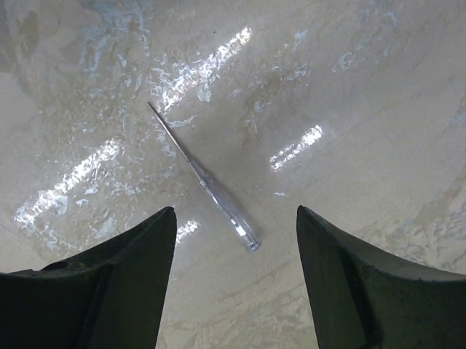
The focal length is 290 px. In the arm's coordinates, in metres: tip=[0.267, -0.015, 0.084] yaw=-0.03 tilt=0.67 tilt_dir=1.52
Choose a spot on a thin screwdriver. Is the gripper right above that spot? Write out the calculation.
Thin screwdriver: at (217, 193)
Where the gripper would land: (235, 182)
Offset right in the picture: about -0.015 m
Offset up in the picture: about -0.008 m
Picture right, in the arm's axes = (cos(yaw), sin(yaw)) = (cos(-0.03), sin(-0.03)) = (1.000, -0.030)
Picture up, in the arm's axes = (-sin(yaw), cos(yaw)) = (0.030, 1.000)
Move = offset right * picture right + offset up * picture up = -0.015 * (1.000, -0.030) + (-0.008) * (0.030, 1.000) = (-0.015, -0.008) m
Target = tip + move = (0.267, -0.015) + (-0.015, -0.008) = (0.252, -0.023) m
Length of the move = sqrt((-0.015)^2 + (-0.008)^2) = 0.017 m
Lined up (within 0.02 m)? 0.017 < 0.02, so yes
